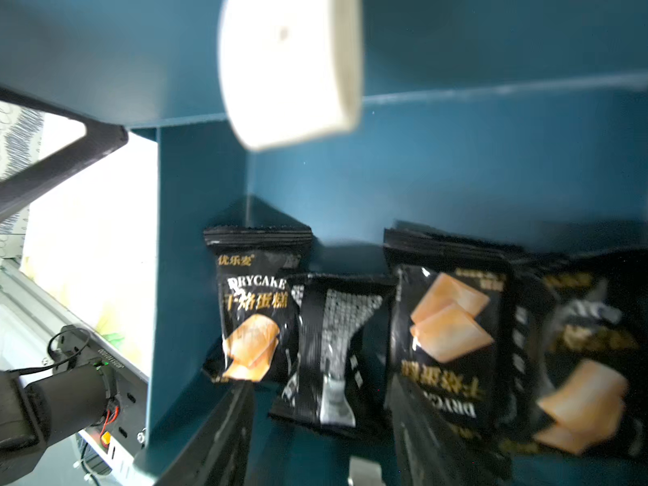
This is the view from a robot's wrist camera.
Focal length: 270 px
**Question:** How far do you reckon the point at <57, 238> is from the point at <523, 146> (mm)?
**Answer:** 535mm

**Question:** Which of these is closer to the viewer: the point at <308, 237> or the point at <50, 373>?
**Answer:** the point at <308, 237>

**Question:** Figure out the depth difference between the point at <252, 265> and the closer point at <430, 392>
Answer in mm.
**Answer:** 20mm

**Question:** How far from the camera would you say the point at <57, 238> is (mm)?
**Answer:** 381mm

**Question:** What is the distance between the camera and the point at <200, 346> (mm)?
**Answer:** 139mm

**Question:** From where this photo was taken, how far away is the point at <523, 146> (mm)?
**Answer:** 109mm

